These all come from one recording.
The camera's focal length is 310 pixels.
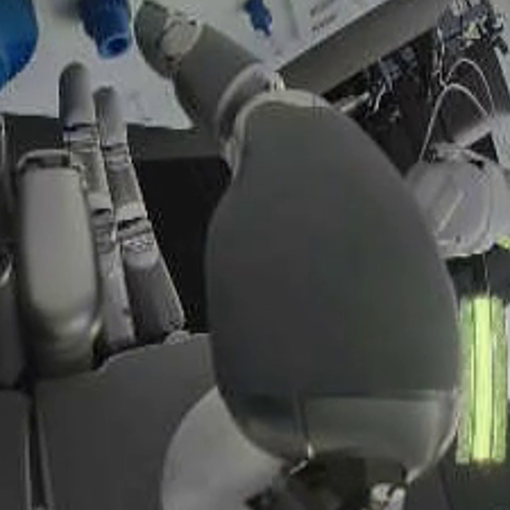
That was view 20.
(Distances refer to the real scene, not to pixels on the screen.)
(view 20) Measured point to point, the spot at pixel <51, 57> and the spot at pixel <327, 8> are 8.4 inches apart.
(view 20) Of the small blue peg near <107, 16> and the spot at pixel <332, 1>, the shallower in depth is the small blue peg near <107, 16>.
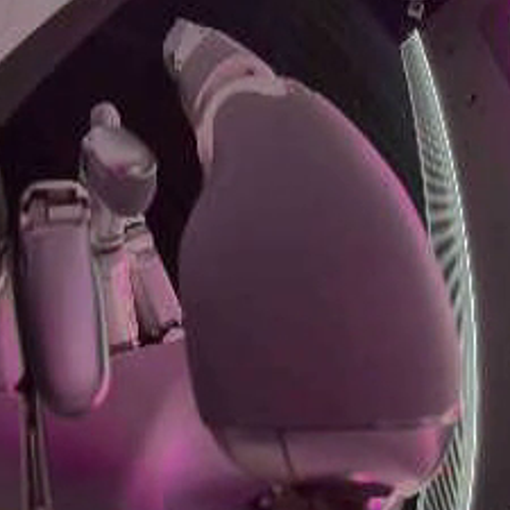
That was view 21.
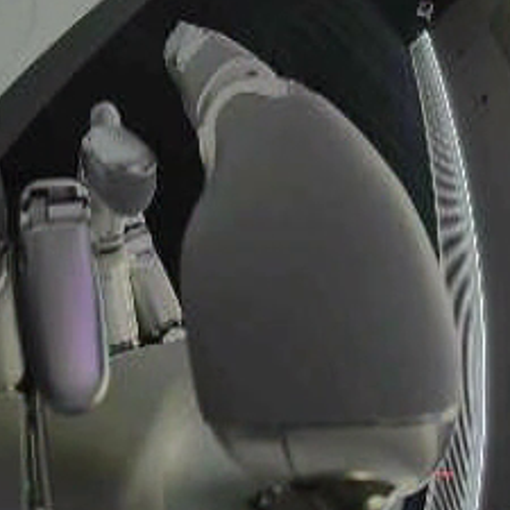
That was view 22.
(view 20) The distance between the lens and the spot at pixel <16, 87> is 4.7 inches.
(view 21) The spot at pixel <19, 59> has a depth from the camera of 8.0 inches.
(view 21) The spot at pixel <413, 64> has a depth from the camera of 89.5 inches.
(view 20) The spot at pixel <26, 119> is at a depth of 6.3 inches.
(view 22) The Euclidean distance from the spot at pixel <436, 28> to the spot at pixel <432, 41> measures 6.5 inches.
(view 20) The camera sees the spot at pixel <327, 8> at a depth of 8.5 inches.
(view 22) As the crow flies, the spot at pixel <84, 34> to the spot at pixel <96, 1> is 2.4 inches.
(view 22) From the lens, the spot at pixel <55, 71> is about 10.2 inches away.
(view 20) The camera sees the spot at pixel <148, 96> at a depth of 8.8 inches.
